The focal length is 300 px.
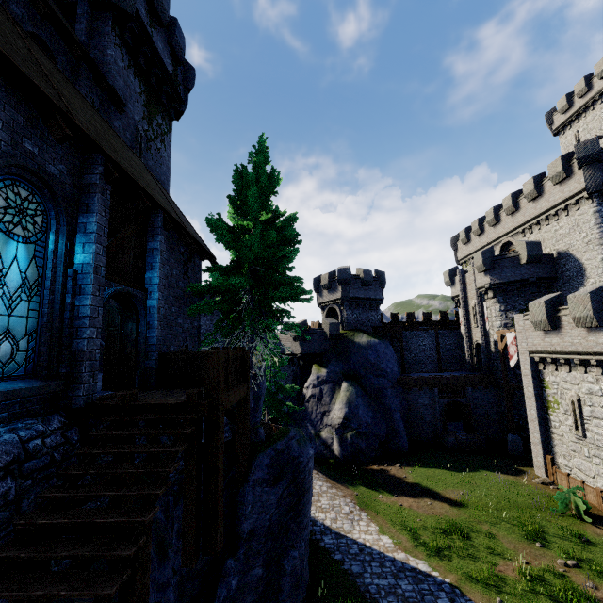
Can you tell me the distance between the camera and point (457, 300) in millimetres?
34625

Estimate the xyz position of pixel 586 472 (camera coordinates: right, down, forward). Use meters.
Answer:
(16.19, 9.71, 17.12)

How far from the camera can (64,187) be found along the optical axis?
6.64m

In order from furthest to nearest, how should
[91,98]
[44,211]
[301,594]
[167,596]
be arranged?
[91,98] > [301,594] > [167,596] > [44,211]

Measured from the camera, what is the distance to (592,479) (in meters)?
16.8

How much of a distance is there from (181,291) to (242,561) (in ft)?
30.9

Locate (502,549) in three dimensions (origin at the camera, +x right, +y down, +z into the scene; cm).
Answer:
(892, 1101, 1338)

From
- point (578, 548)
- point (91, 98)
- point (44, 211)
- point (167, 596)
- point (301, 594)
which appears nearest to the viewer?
point (44, 211)

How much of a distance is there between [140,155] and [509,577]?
81.0 ft

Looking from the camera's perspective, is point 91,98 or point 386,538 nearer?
point 91,98

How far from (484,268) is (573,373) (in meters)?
12.7

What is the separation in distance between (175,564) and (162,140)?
20006 mm

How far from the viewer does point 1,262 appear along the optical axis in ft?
17.3

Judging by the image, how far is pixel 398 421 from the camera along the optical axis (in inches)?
1035

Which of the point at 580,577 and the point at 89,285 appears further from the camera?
the point at 580,577

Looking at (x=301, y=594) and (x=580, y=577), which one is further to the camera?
(x=580, y=577)

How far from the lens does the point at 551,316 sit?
60.2 ft

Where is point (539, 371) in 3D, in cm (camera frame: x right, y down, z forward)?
(1608, 474, 2038)

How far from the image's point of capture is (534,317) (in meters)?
19.3

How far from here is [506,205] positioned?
30812 millimetres

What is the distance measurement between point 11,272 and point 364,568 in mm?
15659

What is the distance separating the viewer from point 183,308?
12.8 meters

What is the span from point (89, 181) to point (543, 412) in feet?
87.8
